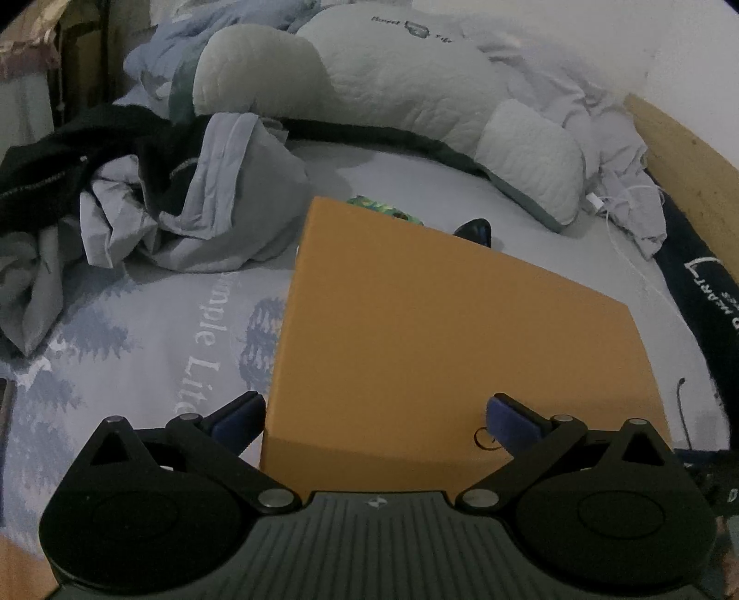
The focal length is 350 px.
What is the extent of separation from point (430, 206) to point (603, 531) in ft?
1.70

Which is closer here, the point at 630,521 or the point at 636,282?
the point at 630,521

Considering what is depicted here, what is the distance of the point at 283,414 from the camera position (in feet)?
0.38

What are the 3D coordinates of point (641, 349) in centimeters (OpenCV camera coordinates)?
(21.4, 2.7, 22.3)

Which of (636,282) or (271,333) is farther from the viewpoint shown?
(636,282)

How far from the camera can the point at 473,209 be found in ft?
1.78

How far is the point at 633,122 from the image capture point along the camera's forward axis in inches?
37.50

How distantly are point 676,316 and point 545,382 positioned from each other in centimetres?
68.3

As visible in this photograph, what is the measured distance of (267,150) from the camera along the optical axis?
323mm

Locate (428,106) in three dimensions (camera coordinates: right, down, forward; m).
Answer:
(0.080, -0.354, 0.502)

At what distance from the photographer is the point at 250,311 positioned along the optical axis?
309mm

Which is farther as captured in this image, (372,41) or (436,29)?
(436,29)

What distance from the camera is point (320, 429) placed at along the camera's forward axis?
0.12 m

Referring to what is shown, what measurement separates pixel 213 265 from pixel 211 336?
0.271 feet

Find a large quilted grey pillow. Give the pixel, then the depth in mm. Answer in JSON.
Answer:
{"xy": [393, 88], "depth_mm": 473}

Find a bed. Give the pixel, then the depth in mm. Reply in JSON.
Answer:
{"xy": [139, 360], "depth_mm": 250}

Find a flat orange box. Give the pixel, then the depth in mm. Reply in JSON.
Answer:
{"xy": [453, 342], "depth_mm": 157}

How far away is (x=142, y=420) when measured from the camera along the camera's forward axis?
0.726ft

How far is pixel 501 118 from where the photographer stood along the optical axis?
0.52 metres

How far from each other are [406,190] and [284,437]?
19.01 inches
